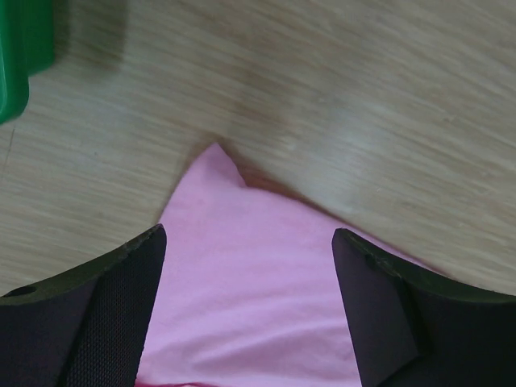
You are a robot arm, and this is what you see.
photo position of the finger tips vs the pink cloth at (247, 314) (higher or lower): higher
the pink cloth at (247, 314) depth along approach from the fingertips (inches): 0.4
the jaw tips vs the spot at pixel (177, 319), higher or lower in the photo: higher
